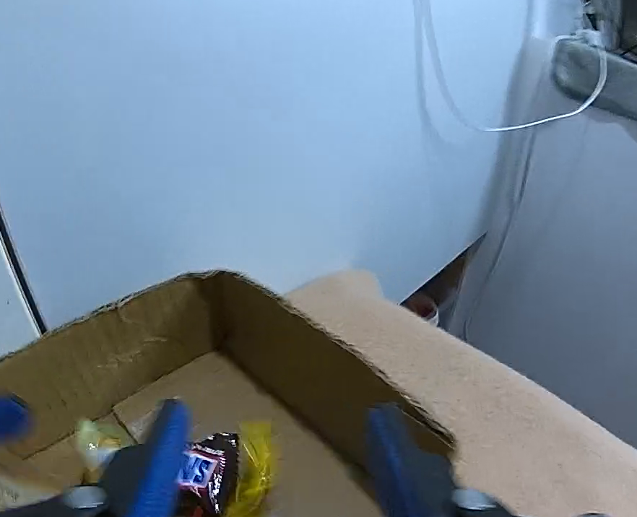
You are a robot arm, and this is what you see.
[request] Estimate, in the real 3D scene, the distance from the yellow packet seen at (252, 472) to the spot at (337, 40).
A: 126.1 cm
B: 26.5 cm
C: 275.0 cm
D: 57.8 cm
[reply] B
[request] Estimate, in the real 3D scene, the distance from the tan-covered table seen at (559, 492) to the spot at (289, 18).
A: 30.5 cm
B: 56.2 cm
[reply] A
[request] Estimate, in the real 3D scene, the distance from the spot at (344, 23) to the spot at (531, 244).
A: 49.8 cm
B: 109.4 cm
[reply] A
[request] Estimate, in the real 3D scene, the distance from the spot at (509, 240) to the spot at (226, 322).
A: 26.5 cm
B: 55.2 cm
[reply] B
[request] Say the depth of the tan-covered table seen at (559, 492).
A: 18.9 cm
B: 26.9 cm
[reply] A
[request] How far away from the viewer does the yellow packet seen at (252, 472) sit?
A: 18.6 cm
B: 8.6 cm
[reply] A
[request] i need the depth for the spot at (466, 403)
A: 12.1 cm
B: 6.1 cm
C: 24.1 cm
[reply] C
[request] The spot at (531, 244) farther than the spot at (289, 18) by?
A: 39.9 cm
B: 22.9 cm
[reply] A
